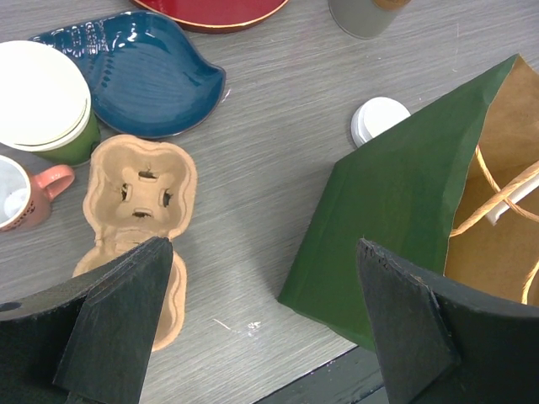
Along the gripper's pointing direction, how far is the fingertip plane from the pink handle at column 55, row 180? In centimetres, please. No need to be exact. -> approximately 16 cm
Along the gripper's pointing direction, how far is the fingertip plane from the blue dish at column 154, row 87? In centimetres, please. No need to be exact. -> approximately 29 cm
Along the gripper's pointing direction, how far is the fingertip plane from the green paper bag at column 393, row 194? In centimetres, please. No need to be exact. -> approximately 8 cm
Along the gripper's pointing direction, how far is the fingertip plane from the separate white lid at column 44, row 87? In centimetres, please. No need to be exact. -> approximately 17 cm
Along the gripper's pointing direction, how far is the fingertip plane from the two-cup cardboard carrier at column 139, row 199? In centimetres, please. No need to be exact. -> approximately 16 cm
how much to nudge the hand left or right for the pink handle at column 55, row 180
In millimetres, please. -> 219 mm to the left
